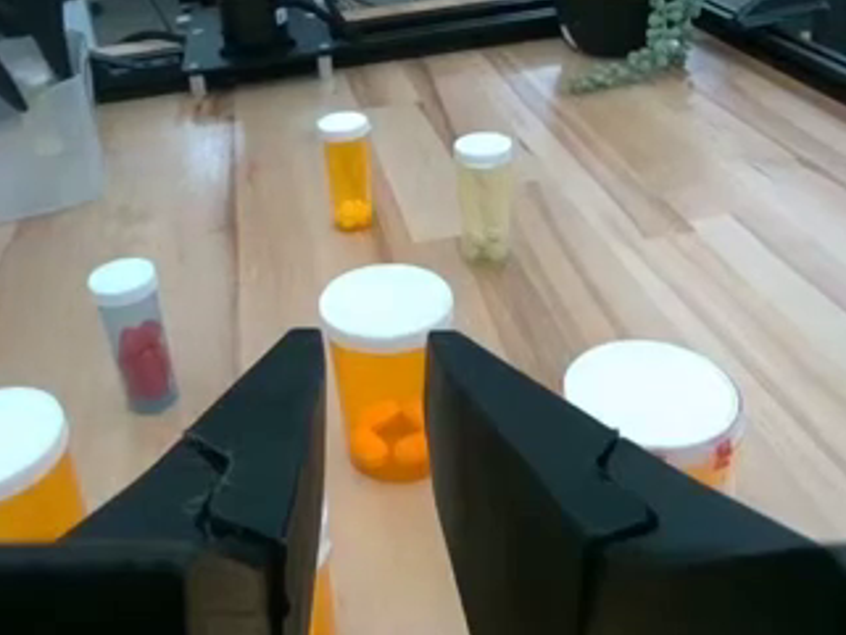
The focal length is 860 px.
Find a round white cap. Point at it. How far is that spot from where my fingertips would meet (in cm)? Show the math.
Where the fingertips would meet: at (381, 361), depth ≈ 10.9 cm
Round white cap: at (657, 393), depth ≈ 23.2 cm
Ahead = object depth − fingertip depth = 23.2 − 10.9 = 12.3 cm
Right of the fingertips ≈ 8.7 cm
Down from the fingertips ≈ 3.0 cm
Straight-line distance = √(ahead² + right² + down²) = √(12.3² + 8.7² + 3.0²) = 15.4 cm
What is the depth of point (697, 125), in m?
0.557
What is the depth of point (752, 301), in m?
0.379
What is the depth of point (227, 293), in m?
0.436
